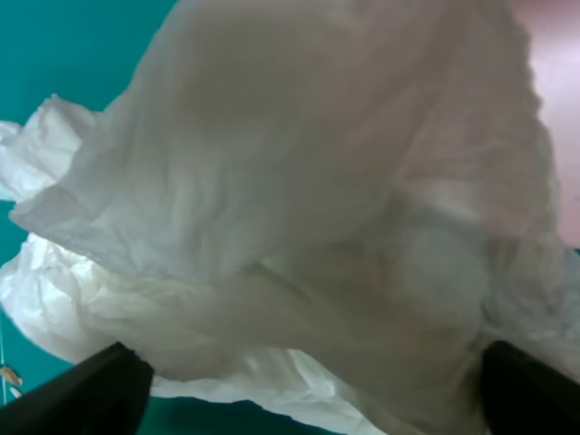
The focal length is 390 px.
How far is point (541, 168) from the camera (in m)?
0.085
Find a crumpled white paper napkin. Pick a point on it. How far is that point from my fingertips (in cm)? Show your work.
Where the fingertips would meet: pixel (315, 357), depth ≈ 9.5 cm
Crumpled white paper napkin: pixel (293, 207), depth ≈ 8.8 cm
Forward = object depth − fingertip depth = 8.8 − 9.5 = -0.7 cm
Right of the fingertips ≈ -0.5 cm
Down from the fingertips ≈ -3.6 cm
Distance = √(forward² + right² + down²) = √((-0.7)² + (-0.5)² + (-3.6)²) = 3.7 cm
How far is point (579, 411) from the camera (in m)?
0.063
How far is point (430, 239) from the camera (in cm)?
8.6
